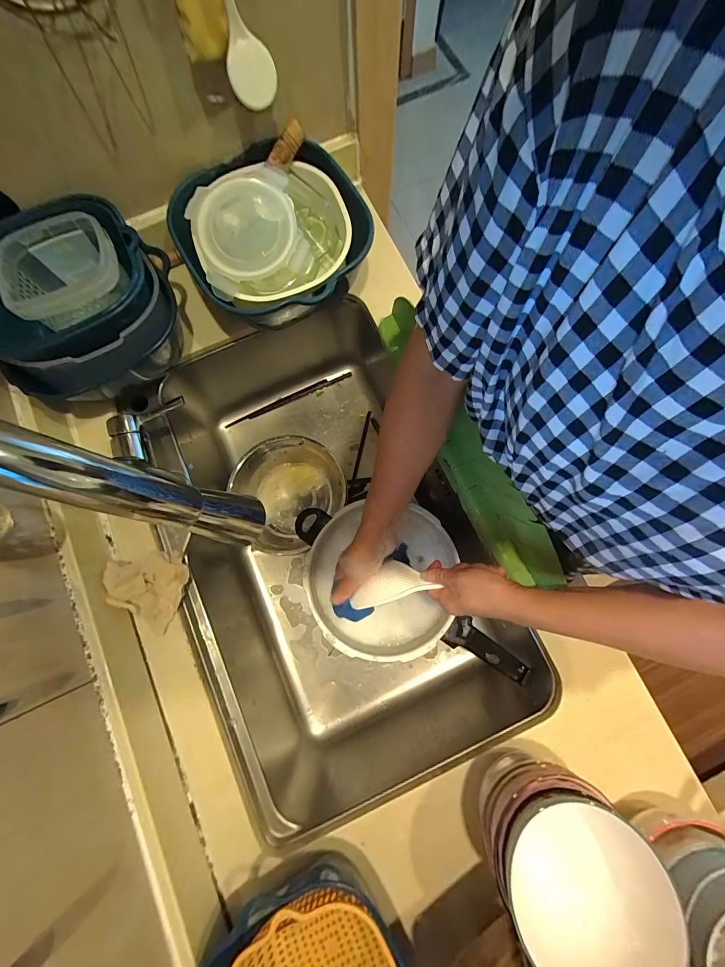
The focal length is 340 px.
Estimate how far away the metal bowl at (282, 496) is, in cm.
64.1
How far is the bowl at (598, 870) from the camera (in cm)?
29.5
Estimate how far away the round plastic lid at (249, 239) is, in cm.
43.9
